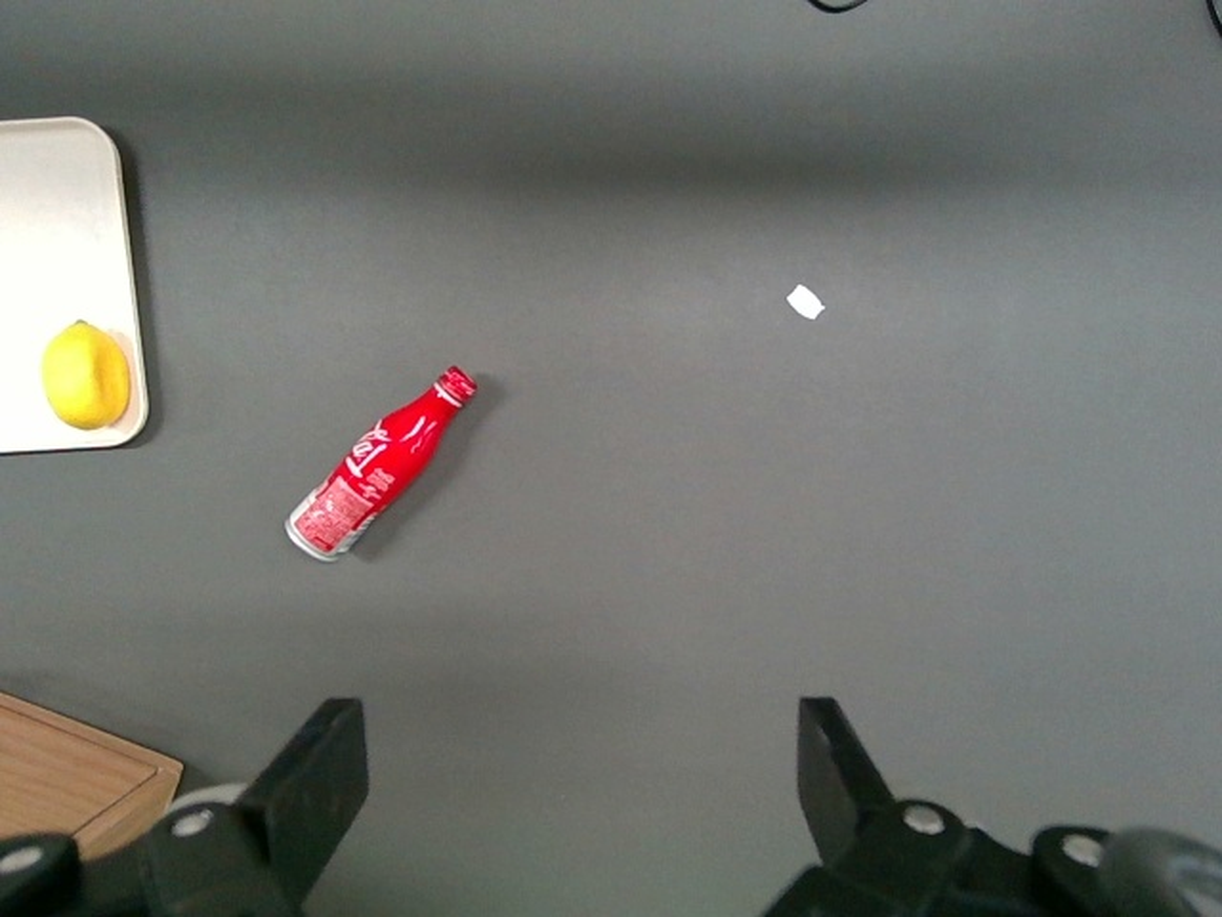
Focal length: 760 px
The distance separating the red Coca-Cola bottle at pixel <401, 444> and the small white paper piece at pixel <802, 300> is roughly 32 cm.
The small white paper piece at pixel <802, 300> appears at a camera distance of 58 cm.
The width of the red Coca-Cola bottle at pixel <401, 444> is 4 cm.
